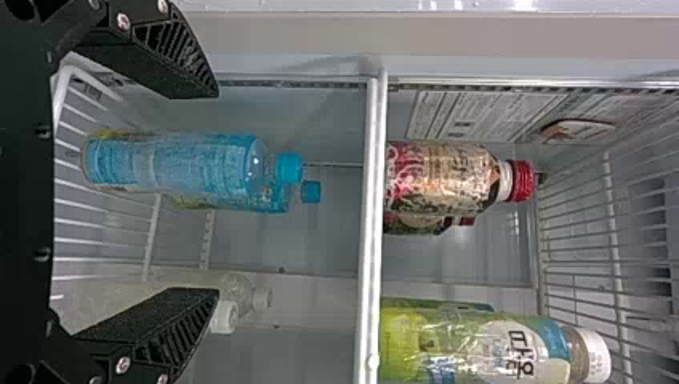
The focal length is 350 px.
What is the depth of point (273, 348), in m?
0.57
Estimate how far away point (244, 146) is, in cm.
31.3
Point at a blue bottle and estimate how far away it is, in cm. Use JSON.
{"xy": [210, 165], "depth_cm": 30.9}
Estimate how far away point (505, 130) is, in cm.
41.8
